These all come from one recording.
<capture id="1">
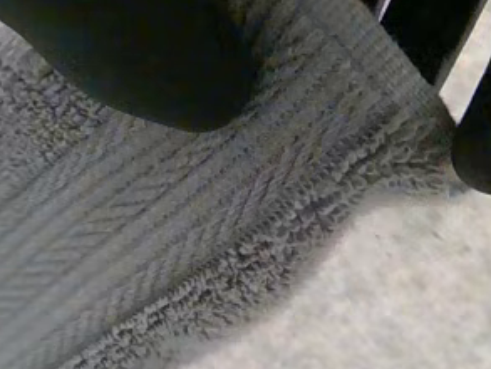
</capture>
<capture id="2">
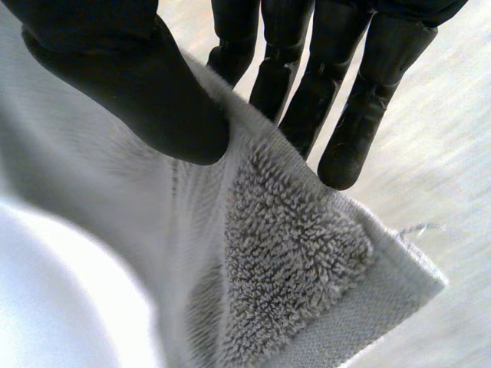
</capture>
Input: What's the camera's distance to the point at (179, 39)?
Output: Approximately 78.5 cm.
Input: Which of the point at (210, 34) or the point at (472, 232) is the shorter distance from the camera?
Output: The point at (472, 232).
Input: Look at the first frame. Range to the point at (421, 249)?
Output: Approximately 66.5 cm.
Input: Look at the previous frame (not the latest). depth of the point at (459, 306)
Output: Approximately 64.2 cm.
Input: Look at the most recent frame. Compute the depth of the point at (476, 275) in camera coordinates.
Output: Approximately 47.6 cm.
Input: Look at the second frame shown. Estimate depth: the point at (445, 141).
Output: Approximately 53.9 cm.
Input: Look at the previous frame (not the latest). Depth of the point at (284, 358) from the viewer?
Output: Approximately 70.8 cm.
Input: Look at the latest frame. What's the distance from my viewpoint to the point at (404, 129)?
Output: Approximately 56.4 cm.
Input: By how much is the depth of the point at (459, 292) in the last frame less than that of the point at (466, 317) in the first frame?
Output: 16.1 cm.
